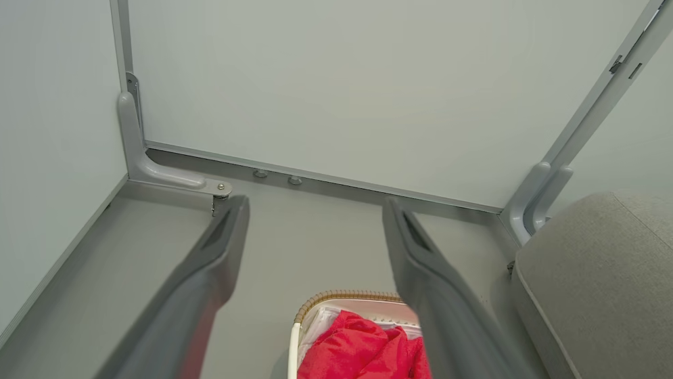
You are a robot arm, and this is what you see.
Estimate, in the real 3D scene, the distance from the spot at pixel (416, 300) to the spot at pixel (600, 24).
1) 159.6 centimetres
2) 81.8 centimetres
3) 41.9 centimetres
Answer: 2
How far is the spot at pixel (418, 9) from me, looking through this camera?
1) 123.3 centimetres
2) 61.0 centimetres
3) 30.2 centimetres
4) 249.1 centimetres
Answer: 2
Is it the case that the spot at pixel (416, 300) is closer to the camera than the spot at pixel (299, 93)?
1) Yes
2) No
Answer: 1
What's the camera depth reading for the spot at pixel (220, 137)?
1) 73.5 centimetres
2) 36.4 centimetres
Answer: 1
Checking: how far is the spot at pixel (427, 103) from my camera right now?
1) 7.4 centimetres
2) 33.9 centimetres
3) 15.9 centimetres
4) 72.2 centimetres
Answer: 4
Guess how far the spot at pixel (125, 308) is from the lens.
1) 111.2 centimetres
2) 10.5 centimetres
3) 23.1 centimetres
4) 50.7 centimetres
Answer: 4
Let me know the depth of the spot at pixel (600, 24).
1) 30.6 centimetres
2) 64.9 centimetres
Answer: 2
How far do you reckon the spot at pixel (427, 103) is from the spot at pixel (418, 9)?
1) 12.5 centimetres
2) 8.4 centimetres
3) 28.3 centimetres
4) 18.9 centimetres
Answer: 4
